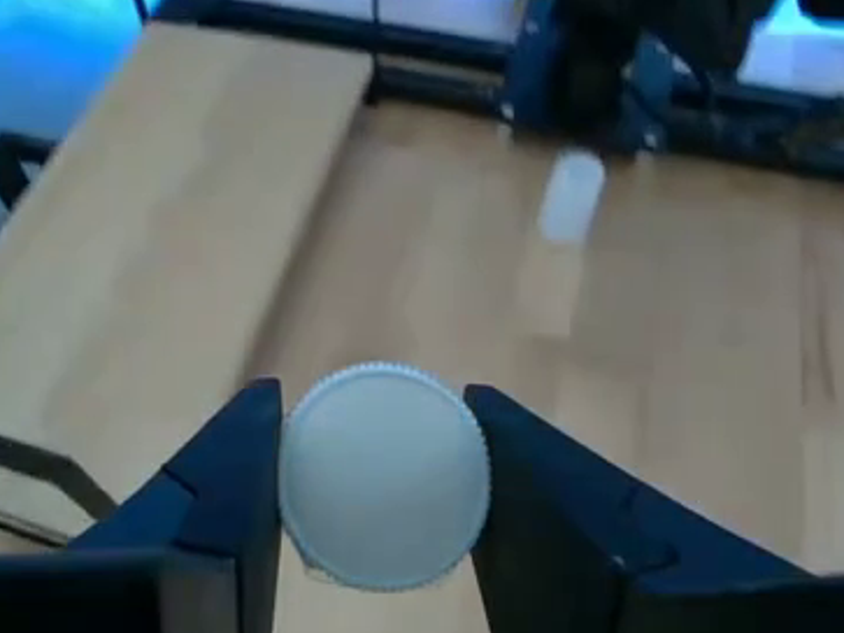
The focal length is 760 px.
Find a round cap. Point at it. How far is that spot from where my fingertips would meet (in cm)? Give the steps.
Where the fingertips would meet: at (386, 424), depth ≈ 11.0 cm
Round cap: at (384, 459), depth ≈ 9.2 cm
Ahead = object depth - fingertip depth = 9.2 - 11.0 = -1.8 cm
Right of the fingertips ≈ -0.2 cm
Down from the fingertips ≈ 0.1 cm
Total distance = √(ahead² + right² + down²) = √((-1.8)² + (-0.2)² + 0.1²) = 1.8 cm
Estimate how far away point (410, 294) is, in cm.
51.6
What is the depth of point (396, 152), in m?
0.59
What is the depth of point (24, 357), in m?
0.45
